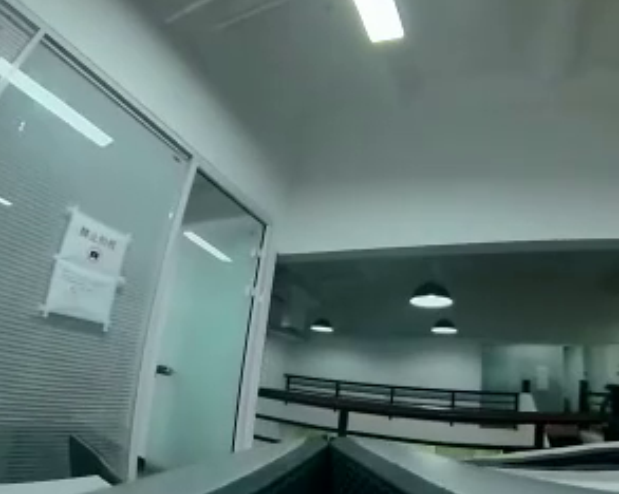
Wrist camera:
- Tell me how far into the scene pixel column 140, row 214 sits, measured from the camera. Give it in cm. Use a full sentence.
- Pixel column 140, row 214 is at a depth of 167.7 centimetres.
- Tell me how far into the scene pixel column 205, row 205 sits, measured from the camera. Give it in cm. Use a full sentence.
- Pixel column 205, row 205 is at a depth of 242.1 centimetres.
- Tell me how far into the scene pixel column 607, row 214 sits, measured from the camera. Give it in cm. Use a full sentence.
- Pixel column 607, row 214 is at a depth of 179.1 centimetres.
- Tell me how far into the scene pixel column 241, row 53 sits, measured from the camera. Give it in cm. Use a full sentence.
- Pixel column 241, row 53 is at a depth of 255.3 centimetres.
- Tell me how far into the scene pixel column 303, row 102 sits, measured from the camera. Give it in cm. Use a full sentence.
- Pixel column 303, row 102 is at a depth of 314.4 centimetres.
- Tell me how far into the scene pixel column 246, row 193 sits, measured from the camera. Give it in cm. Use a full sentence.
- Pixel column 246, row 193 is at a depth of 258.5 centimetres.
